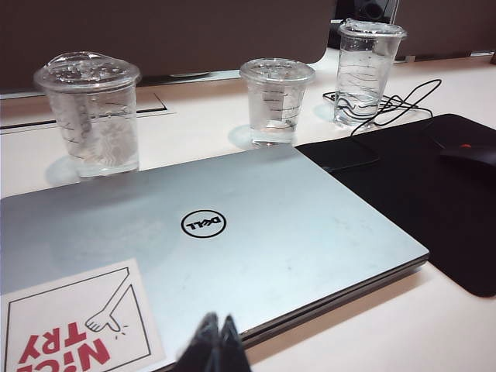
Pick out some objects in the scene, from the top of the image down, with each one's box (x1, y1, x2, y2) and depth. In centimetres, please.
1. black monitor: [0, 0, 336, 92]; 64.8 cm
2. black monitor: [393, 0, 496, 59]; 95.8 cm
3. clear plastic cup: [334, 19, 407, 127]; 49.2 cm
4. clear plastic cup: [34, 52, 140, 177]; 32.0 cm
5. clear plastic cup: [239, 58, 315, 146]; 42.3 cm
6. black mouse pad: [297, 115, 496, 297]; 38.5 cm
7. black computer mouse: [440, 143, 496, 169]; 46.1 cm
8. silver laptop: [1, 146, 428, 366]; 30.4 cm

